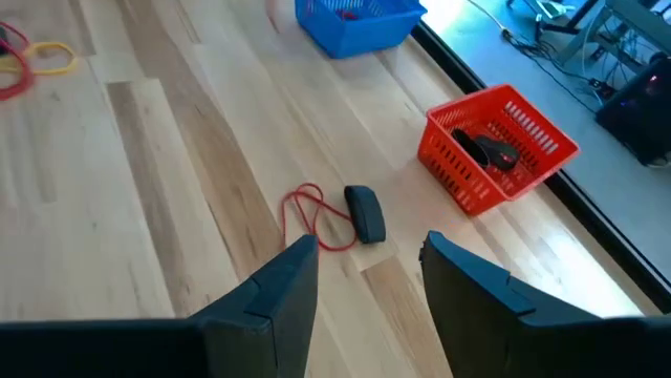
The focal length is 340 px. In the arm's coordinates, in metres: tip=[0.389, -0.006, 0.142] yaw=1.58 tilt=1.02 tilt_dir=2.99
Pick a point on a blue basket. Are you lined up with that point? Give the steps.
Blue basket: pixel (352, 26)
Spot straight below the gripper: (300, 346)
Gap right in the image ≈ 0.024 m
Gap up in the image ≈ 0.325 m
Image right, in the arm's axes = (cos(yaw), sin(yaw)) = (cos(1.58), sin(1.58)) = (-0.009, 1.000)
Image up, in the arm's axes = (-sin(yaw), cos(yaw)) = (-1.000, -0.009)
Move = gap right · image right + gap up · image up = 0.024 · (-0.009, 1.000) + 0.325 · (-1.000, -0.009) = (-0.325, 0.021) m
Goal = tip + move = (0.389, -0.006) + (-0.325, 0.021) = (0.064, 0.015) m
Distance to move = √((-0.325)² + 0.021²) = 0.326 m
Lined up (within 0.02 m)? 0.326 ≥ 0.02, so no
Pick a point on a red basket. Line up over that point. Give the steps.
Red basket: pixel (493, 113)
Spot straight below the gripper: (300, 346)
Gap right in the image ≈ 0.210 m
Gap up in the image ≈ 0.270 m
Image right, in the arm's axes = (cos(yaw), sin(yaw)) = (cos(1.58), sin(1.58)) = (-0.009, 1.000)
Image up, in the arm's axes = (-sin(yaw), cos(yaw)) = (-1.000, -0.009)
Move = gap right · image right + gap up · image up = 0.210 · (-0.009, 1.000) + 0.270 · (-1.000, -0.009) = (-0.272, 0.208) m
Goal = tip + move = (0.389, -0.006) + (-0.272, 0.208) = (0.117, 0.202) m
Distance to move = √((-0.272)² + 0.208²) = 0.342 m
Lined up already (within 0.02 m)? 0.342 ≥ 0.02, so no
